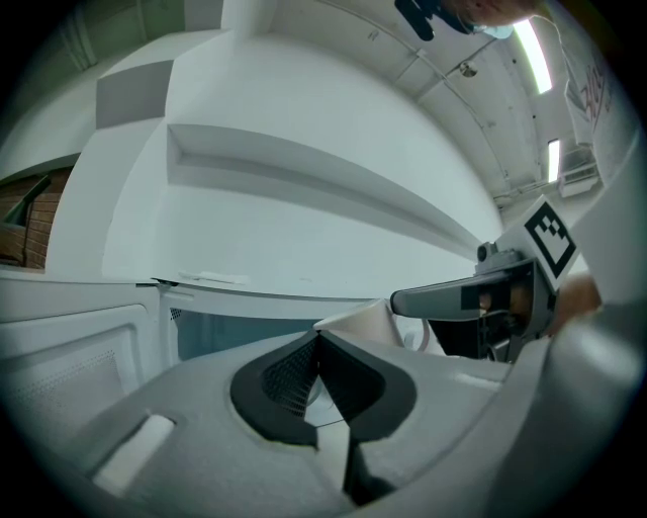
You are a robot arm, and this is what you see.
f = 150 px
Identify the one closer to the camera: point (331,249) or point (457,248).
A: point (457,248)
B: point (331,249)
B

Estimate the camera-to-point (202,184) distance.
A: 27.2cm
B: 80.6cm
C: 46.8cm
C

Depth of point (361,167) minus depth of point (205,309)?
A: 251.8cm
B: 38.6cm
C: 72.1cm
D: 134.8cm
B

